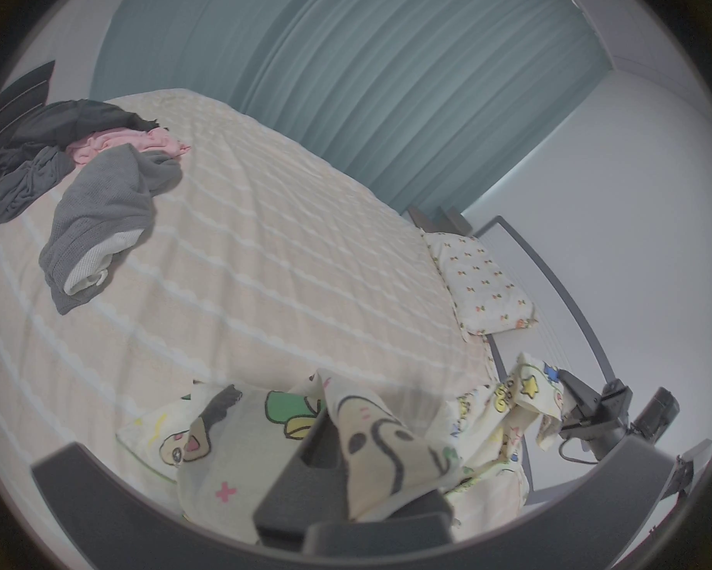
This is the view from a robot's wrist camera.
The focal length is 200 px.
<question>Compare the depth of the surface at (x=301, y=357) and the surface at (x=530, y=298). Which is farther? Tell me briefly.</question>
<answer>The surface at (x=530, y=298), I'd say.</answer>
<question>Quick one: the surface at (x=471, y=257) or the surface at (x=193, y=310), which is farther out from the camera? Tell me briefly.</question>
<answer>The surface at (x=471, y=257).</answer>
<question>Need the farther of the surface at (x=444, y=267) and the surface at (x=364, y=227) from the camera. Answer in a sentence.</question>
<answer>That would be the surface at (x=444, y=267).</answer>
<question>How far is the surface at (x=490, y=311) from where the picture was taken? Answer in a sentence.</question>
<answer>The depth is 29.0 inches.</answer>
<question>Compute the norm of the vector from the surface at (x=301, y=357) to the surface at (x=444, y=267). Tell me briefly.</question>
<answer>Estimated: 33.8 inches.</answer>
